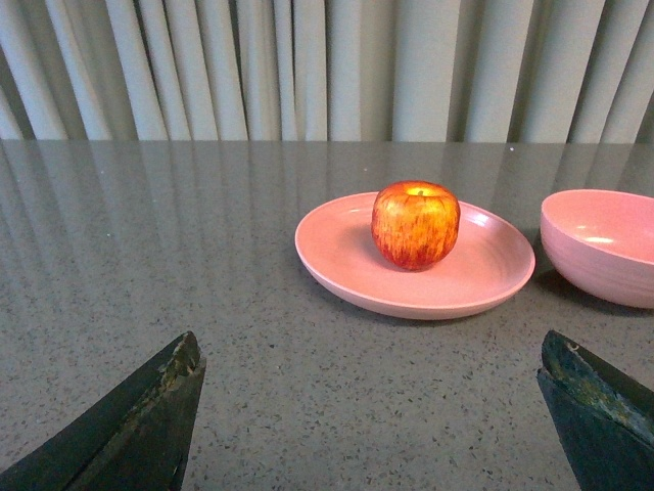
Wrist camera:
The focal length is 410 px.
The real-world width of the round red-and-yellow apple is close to 7 centimeters.
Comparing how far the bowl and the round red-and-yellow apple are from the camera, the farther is the bowl.
